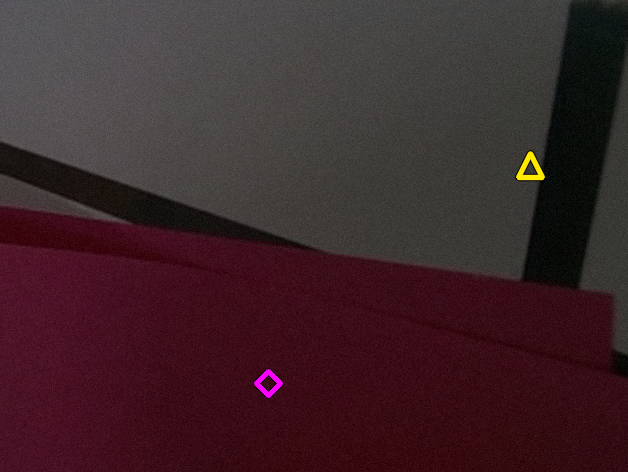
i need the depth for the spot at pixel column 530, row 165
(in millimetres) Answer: 63 mm
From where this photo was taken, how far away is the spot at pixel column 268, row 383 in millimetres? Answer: 80 mm
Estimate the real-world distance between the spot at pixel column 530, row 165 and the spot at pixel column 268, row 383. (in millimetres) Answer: 31 mm
